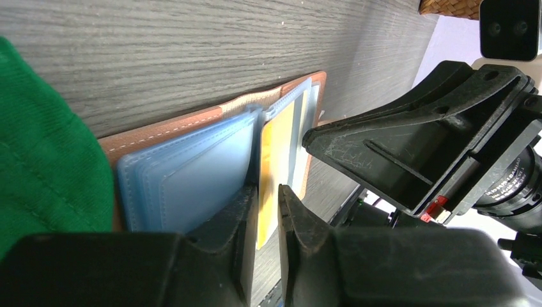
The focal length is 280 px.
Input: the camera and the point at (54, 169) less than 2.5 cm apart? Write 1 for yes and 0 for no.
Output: 0
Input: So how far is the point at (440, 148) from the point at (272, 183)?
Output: 10.7 cm
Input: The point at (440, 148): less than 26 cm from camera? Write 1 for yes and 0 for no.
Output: 1
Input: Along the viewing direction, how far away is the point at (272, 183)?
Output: 15.9 cm
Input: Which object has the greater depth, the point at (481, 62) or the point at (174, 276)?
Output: the point at (481, 62)
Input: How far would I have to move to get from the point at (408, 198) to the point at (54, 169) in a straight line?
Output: 18.0 cm
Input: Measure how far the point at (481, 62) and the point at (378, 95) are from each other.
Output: 16.2 cm
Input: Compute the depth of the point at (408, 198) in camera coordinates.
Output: 17.6 cm
